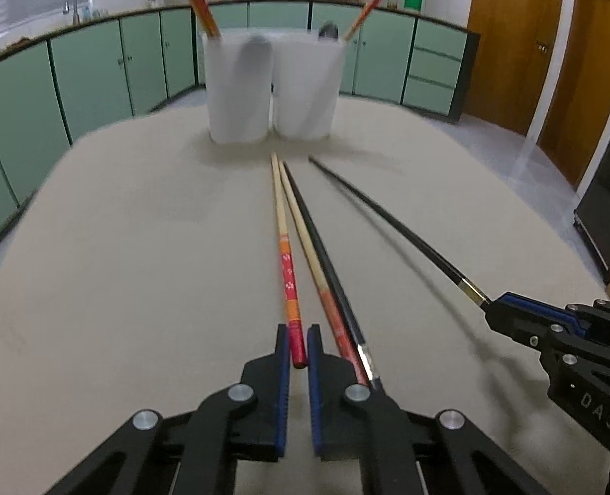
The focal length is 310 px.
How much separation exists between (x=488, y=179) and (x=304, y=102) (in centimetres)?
23.9

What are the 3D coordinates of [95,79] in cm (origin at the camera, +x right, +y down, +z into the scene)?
(-110.8, -91.8, 116.3)

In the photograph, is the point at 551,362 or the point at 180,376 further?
the point at 180,376

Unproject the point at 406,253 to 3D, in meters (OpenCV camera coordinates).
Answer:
(0.074, 0.004, 0.215)

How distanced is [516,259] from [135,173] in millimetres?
373

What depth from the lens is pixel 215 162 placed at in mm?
290

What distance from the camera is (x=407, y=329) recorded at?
16.9 centimetres

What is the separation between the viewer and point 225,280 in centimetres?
18.6

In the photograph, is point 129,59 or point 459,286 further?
point 129,59

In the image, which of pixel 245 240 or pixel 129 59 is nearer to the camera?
pixel 245 240

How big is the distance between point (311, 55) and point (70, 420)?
347 millimetres

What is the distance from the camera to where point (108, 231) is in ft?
0.692

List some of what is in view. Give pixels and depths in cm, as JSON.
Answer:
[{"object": "red-patterned wooden chopstick", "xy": [282, 233], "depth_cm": 21.3}, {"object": "white twin-cup utensil holder", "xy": [269, 84], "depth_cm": 28.4}, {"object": "beige table", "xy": [122, 258], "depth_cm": 19.2}]

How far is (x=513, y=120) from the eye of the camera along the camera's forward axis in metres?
2.258

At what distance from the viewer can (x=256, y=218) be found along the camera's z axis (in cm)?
23.2

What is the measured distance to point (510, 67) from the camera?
1929mm

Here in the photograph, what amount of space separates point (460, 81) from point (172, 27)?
2.108m

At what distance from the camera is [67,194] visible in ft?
0.815
